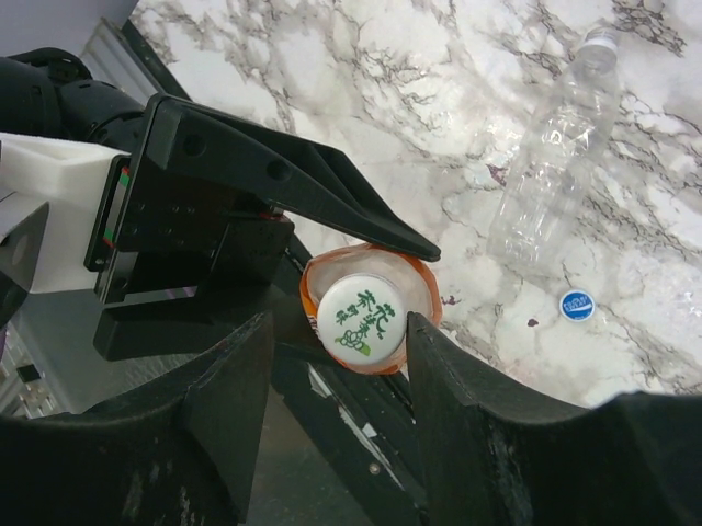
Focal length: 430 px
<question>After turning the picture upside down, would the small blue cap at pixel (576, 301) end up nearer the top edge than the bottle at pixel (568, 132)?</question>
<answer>yes</answer>
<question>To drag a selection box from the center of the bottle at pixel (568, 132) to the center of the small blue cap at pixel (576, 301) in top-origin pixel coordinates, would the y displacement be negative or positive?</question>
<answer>positive</answer>
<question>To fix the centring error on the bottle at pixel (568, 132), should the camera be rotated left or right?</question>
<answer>right</answer>
